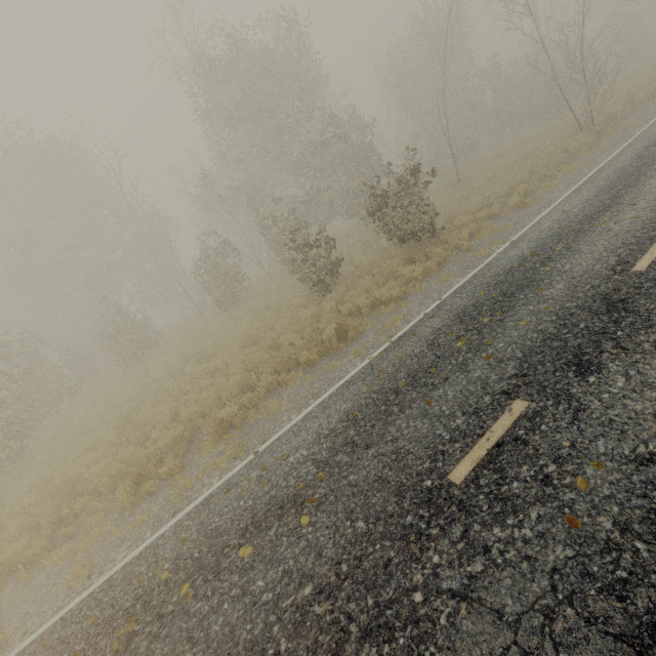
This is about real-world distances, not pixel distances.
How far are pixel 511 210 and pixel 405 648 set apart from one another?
13409 mm

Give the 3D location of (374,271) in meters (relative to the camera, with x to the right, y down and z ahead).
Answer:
(1.87, -2.28, 13.15)

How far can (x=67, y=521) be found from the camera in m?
8.19

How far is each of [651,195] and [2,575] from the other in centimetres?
1692

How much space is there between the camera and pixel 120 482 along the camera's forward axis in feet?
27.6

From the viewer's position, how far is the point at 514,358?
5203mm

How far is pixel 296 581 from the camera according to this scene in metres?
3.78

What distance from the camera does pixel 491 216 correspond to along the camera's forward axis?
12.7 m

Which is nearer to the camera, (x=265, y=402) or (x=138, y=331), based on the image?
(x=265, y=402)

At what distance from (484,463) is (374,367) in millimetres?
3420

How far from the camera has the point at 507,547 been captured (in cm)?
309

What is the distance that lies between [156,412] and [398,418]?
9.28 meters

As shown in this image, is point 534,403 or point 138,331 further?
point 138,331

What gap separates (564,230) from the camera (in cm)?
834

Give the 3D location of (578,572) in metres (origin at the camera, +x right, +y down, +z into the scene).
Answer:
(2.08, 2.03, 2.72)

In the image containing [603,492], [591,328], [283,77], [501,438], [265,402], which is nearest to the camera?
[603,492]

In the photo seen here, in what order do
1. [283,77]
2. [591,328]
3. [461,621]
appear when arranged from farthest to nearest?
[283,77] → [591,328] → [461,621]

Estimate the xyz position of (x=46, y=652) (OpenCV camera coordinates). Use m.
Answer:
(-4.06, 4.69, 4.74)

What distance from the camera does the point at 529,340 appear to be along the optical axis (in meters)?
5.38

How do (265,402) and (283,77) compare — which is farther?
(283,77)

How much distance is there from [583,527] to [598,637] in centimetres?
80

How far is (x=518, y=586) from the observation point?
111 inches
